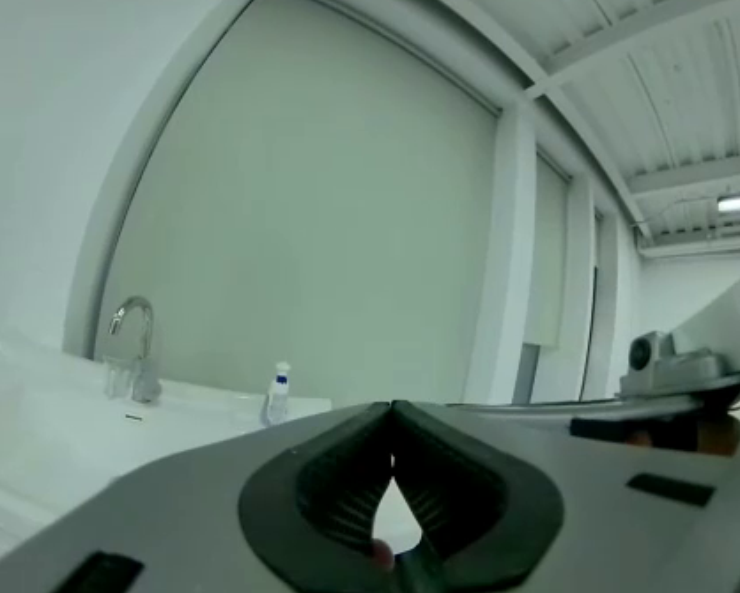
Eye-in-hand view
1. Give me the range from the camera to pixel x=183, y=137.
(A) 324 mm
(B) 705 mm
B
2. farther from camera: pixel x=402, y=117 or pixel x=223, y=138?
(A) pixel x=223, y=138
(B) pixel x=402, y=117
B
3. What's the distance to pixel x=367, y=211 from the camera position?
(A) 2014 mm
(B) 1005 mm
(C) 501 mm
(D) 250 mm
B
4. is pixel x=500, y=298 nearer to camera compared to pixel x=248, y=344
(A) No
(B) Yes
A
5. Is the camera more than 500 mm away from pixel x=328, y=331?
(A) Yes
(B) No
A
